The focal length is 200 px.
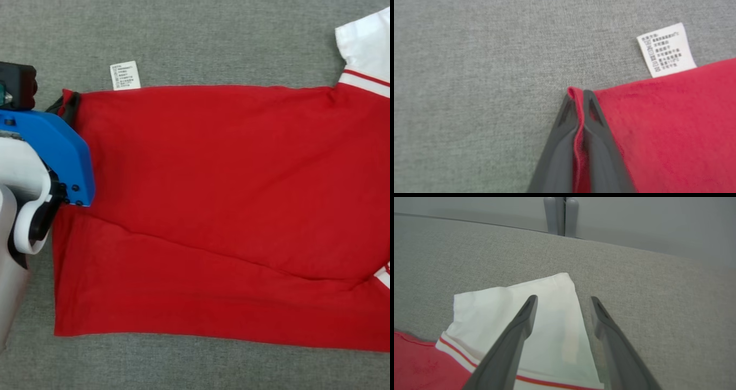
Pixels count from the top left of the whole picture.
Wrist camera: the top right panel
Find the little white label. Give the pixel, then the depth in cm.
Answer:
(667, 49), 10.4 cm

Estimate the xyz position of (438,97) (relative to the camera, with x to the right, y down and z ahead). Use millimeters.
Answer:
(-65, 0, 106)

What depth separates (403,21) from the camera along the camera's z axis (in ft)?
0.412

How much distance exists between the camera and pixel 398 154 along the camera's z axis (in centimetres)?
9.8

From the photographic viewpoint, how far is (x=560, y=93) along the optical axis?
0.101 meters

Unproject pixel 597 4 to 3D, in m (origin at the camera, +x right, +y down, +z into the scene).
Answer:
(0.020, -0.059, 0.119)

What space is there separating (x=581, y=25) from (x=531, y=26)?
0.099ft

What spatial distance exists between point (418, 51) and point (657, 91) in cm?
13.5

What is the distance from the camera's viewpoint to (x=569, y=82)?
0.102 meters

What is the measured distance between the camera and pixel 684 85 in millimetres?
95

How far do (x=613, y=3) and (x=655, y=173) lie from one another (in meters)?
0.100

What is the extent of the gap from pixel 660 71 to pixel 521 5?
3.67 inches

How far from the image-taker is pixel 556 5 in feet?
0.397

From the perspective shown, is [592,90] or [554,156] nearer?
[554,156]

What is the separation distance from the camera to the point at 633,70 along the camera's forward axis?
0.334ft

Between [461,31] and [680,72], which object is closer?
[680,72]

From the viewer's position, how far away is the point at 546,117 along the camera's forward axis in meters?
0.098

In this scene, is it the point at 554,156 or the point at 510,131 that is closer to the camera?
the point at 554,156
